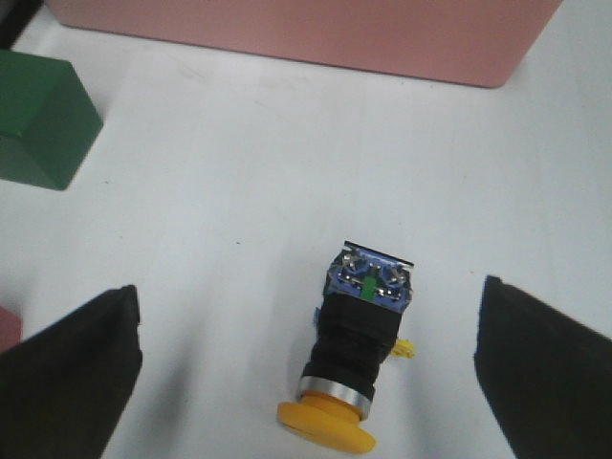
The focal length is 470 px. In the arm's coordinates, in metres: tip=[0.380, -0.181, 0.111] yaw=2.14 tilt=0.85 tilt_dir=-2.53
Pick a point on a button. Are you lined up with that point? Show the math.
Button: at (355, 359)
Spot straight below the gripper: (307, 386)
Gap right in the image: about 0.019 m
Gap up in the image: about 0.011 m
Image right, in the arm's axes = (cos(yaw), sin(yaw)) = (cos(2.14), sin(2.14)) = (-0.539, 0.842)
Image up, in the arm's axes = (-sin(yaw), cos(yaw)) = (-0.842, -0.539)
Move = gap right * image right + gap up * image up = 0.019 * (-0.539, 0.842) + 0.011 * (-0.842, -0.539) = (-0.020, 0.010) m
Goal = tip + move = (0.380, -0.181) + (-0.020, 0.010) = (0.360, -0.171) m
Length of the move = sqrt((-0.020)^2 + 0.010^2) = 0.022 m
Lined up (within 0.02 m)? 0.022 >= 0.02, so no
